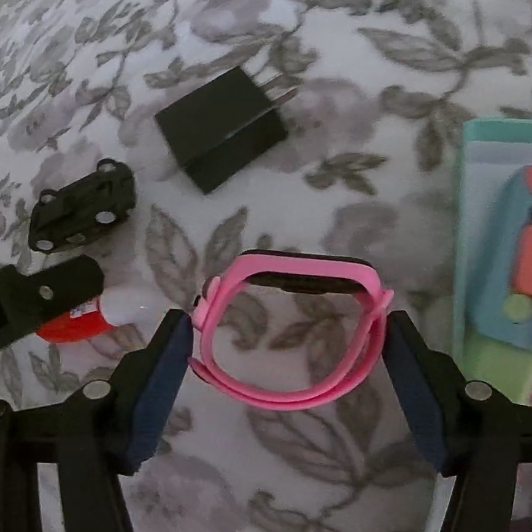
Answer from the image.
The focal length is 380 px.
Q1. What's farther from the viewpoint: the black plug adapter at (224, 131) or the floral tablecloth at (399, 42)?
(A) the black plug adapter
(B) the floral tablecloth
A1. B

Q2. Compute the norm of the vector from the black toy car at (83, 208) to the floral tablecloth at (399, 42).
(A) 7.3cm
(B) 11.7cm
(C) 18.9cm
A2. C

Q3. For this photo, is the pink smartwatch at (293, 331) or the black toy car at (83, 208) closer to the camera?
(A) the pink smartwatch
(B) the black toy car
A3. A

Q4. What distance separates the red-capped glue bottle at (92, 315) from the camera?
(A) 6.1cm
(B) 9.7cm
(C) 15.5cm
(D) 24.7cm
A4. C

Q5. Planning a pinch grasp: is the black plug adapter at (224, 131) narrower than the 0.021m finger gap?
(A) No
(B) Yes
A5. A

